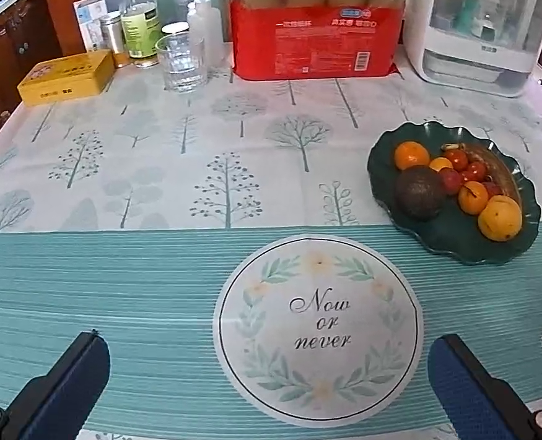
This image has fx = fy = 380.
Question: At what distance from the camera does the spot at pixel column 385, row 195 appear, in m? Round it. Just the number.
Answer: 0.43

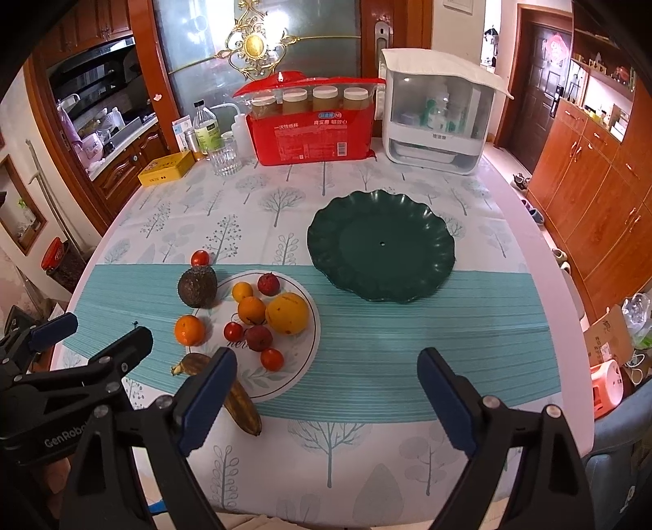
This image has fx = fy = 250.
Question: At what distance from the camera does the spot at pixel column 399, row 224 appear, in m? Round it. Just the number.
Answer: 0.42

